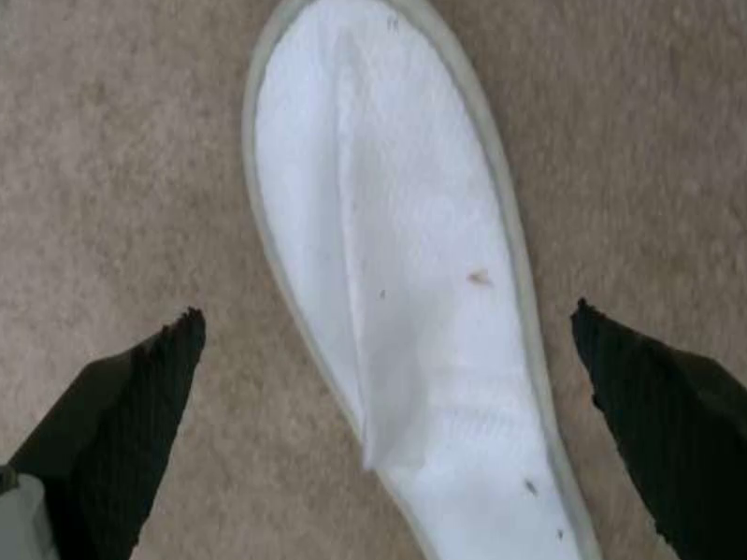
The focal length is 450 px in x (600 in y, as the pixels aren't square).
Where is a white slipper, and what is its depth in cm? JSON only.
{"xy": [376, 169], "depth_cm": 16.0}
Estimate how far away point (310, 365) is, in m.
0.243
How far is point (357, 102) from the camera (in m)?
0.158
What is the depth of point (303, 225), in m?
0.189
